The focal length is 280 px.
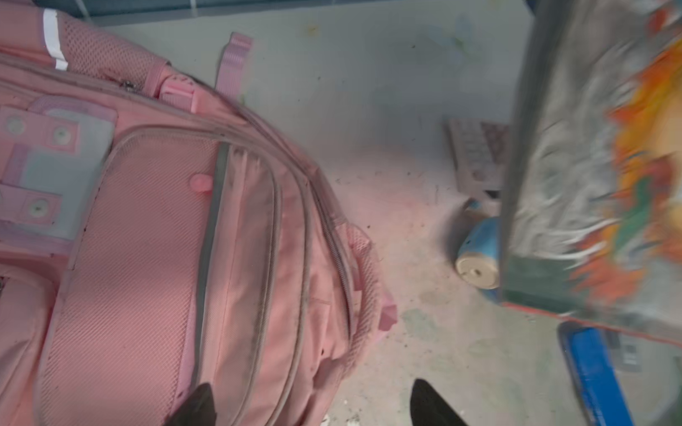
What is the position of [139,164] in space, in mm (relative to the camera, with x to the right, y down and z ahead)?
(-177, -40, 229)

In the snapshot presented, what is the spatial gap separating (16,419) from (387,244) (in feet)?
1.14

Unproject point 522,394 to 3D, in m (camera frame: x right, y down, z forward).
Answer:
(0.215, 0.204, 0.349)

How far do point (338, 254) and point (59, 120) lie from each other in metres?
0.26

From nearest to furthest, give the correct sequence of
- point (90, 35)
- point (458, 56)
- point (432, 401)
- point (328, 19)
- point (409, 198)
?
point (432, 401)
point (90, 35)
point (409, 198)
point (328, 19)
point (458, 56)

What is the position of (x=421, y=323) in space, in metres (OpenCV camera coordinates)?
(0.091, 0.121, 0.331)

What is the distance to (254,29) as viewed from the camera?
376 mm

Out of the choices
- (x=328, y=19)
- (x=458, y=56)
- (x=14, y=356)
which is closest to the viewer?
(x=14, y=356)

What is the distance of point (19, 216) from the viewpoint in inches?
7.34

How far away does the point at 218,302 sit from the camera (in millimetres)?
210

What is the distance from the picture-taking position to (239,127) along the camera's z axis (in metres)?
0.28

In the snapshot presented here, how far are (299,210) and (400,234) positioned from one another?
159mm

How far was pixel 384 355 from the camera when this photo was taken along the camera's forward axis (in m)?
0.30

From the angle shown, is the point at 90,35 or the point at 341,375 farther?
the point at 90,35

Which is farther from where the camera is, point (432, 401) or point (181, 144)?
point (181, 144)

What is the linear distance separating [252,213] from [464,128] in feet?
1.09

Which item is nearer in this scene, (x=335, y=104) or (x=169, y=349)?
(x=169, y=349)

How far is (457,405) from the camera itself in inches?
12.44

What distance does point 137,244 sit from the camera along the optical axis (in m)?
0.21

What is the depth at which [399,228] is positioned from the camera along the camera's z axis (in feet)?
1.18

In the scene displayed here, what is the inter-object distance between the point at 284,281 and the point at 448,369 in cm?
22.6

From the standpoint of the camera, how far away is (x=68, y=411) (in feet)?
0.51

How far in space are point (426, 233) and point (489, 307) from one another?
116 mm
